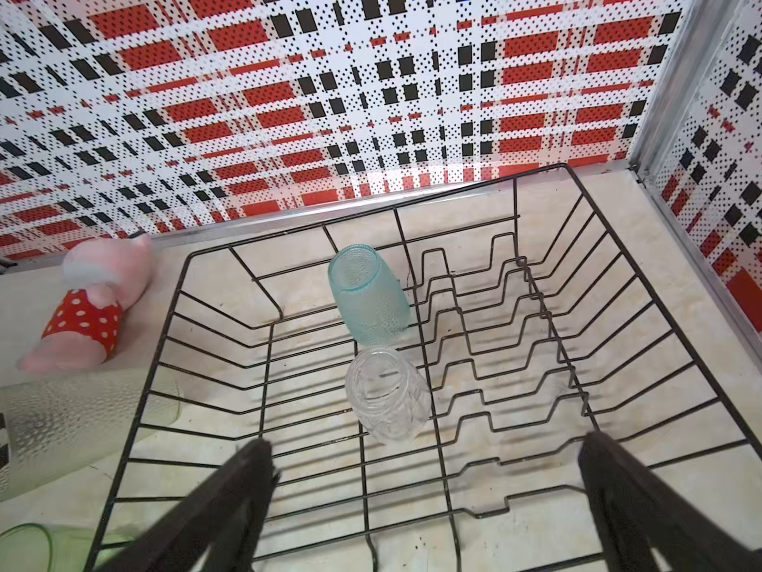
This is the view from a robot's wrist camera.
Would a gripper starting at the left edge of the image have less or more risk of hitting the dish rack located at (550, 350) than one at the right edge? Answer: less
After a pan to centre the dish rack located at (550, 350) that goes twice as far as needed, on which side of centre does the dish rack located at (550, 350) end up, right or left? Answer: left
